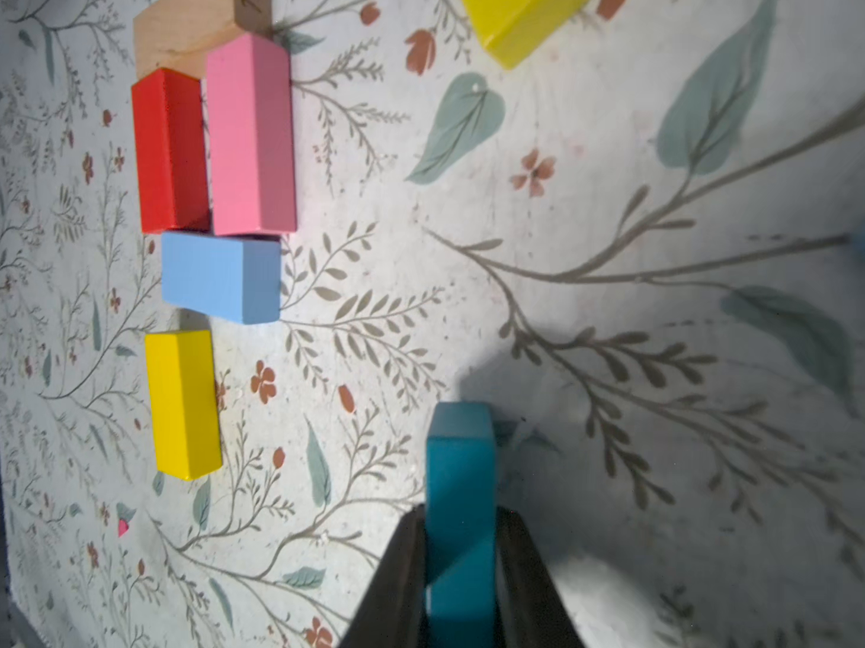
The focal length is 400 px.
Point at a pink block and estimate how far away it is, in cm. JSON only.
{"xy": [247, 65], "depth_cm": 13.1}
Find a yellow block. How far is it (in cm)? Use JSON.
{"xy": [180, 354], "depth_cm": 17.1}
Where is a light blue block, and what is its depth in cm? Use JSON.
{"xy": [220, 273], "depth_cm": 14.7}
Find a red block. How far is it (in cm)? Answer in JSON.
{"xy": [165, 95], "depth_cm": 16.2}
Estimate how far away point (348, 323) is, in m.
0.136
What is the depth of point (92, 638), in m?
0.293
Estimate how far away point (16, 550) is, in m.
0.389
